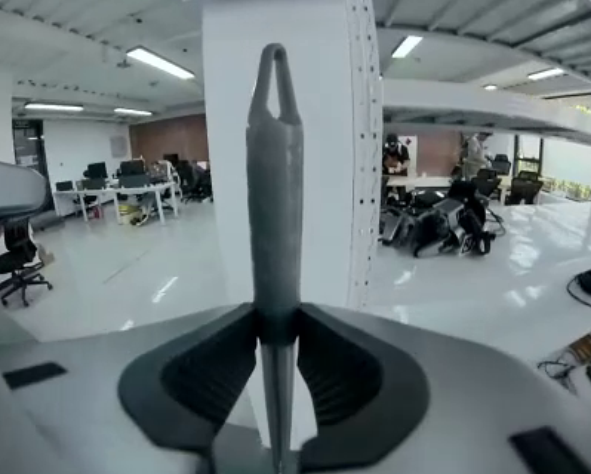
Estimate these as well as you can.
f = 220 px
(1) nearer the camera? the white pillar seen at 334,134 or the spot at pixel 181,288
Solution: the white pillar seen at 334,134
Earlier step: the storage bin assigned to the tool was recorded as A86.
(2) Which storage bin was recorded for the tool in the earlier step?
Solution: The storage bin recorded for the tool was A86.
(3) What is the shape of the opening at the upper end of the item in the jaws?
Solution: A narrow, elongated loop
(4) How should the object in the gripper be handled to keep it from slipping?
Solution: It should be held firmly between both jaws and moved slowly and steadily.
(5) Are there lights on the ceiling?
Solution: Yes, there are.
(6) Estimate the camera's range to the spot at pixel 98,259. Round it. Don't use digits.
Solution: two hundred forty-seven centimetres
